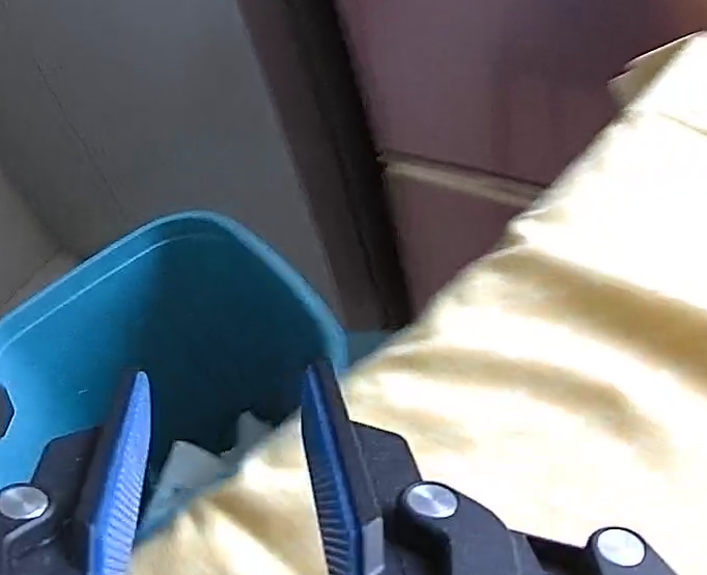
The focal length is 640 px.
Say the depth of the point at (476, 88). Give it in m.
Roughly 0.626 meters from the viewpoint.

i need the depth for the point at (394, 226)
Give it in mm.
The depth is 859 millimeters.

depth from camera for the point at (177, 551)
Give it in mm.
That's 181 millimeters.

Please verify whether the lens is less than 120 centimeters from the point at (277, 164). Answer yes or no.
yes

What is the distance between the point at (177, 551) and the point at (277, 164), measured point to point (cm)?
Close to 61.6 centimeters.

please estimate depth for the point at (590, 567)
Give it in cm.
About 7.3 centimeters.

